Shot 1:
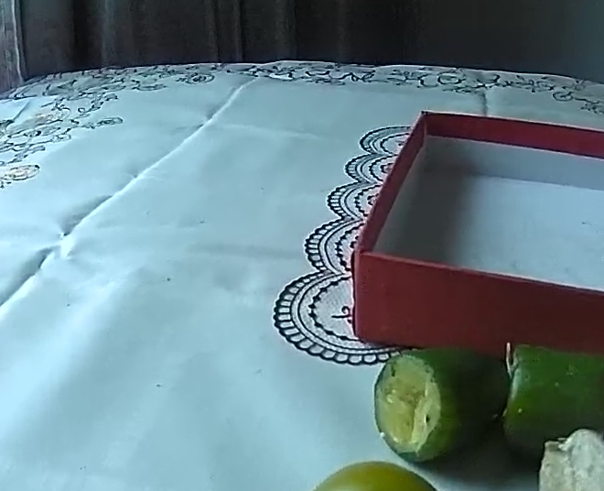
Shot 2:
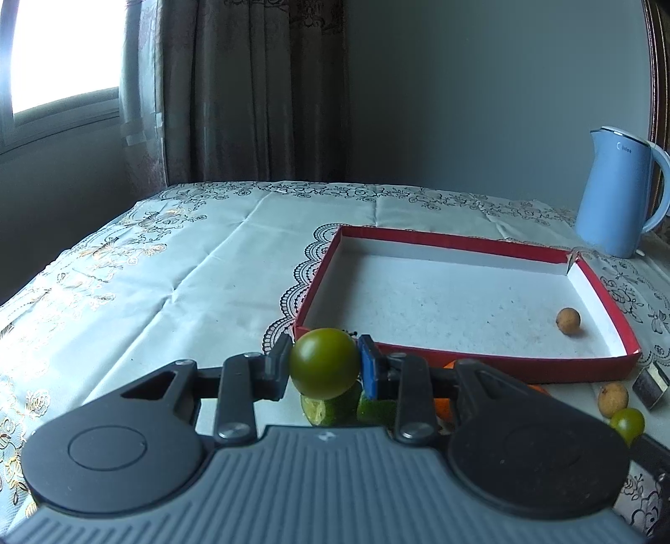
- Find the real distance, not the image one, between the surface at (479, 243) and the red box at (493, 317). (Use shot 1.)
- 9.4 centimetres
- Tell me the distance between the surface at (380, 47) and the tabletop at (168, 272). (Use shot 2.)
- 120.7 centimetres
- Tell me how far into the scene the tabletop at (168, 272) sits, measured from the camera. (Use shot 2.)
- 33.9 centimetres
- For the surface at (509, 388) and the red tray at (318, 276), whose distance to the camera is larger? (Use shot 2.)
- the red tray at (318, 276)
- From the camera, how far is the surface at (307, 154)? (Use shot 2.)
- 119.4 centimetres
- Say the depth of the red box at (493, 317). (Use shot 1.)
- 21.1 centimetres
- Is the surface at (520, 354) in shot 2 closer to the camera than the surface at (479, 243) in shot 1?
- yes
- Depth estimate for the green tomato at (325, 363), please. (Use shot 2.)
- 12.7 centimetres
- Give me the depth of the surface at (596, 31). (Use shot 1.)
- 114.3 centimetres
